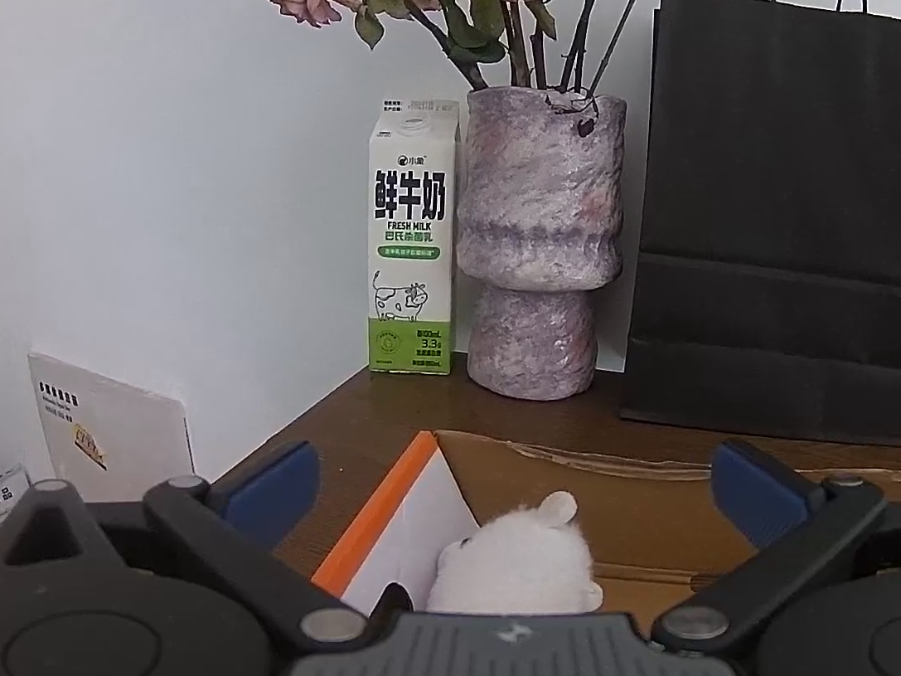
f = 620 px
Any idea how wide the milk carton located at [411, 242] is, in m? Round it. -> 0.07 m
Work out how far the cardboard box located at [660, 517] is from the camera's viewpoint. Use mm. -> 267 mm
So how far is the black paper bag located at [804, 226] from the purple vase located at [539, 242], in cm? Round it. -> 19 cm
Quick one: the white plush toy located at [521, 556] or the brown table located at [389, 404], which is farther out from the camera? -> the brown table
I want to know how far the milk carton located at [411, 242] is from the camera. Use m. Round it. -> 0.50 m
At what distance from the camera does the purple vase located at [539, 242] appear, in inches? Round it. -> 18 in
